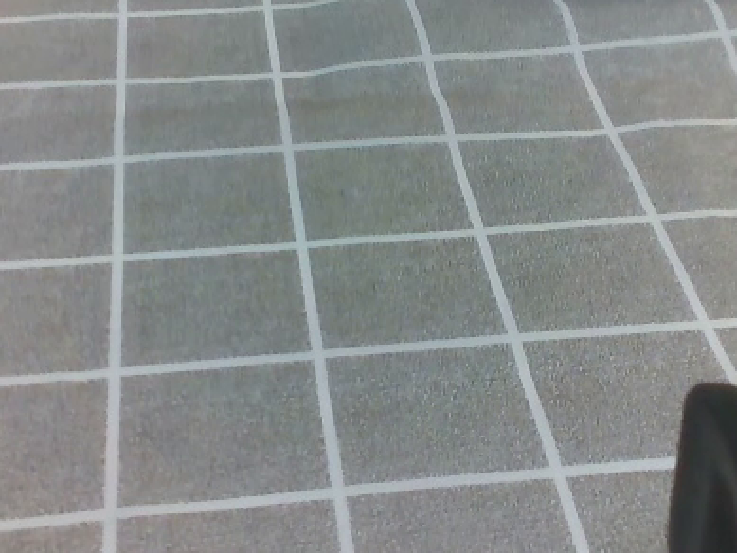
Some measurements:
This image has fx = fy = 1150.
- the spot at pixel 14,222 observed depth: 12.1 inches
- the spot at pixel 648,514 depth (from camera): 9.8 inches
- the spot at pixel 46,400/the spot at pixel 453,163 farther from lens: the spot at pixel 453,163
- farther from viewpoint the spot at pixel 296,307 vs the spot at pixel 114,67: the spot at pixel 114,67
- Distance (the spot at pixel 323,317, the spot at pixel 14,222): 3.5 inches
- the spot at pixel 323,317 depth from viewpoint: 11.3 inches
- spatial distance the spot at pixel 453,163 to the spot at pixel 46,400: 5.3 inches
